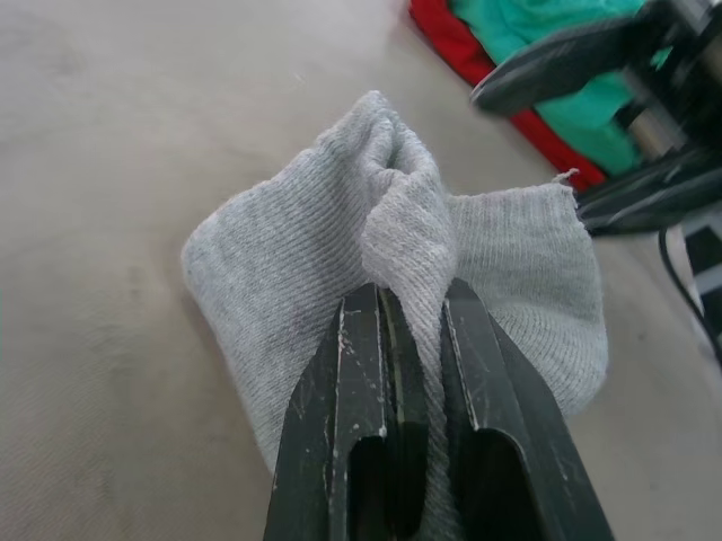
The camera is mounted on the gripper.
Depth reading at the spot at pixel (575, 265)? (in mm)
105mm
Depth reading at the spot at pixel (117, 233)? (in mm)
104mm
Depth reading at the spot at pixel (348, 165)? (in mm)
103mm
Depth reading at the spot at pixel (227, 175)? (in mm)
136mm
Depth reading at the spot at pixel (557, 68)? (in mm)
155mm
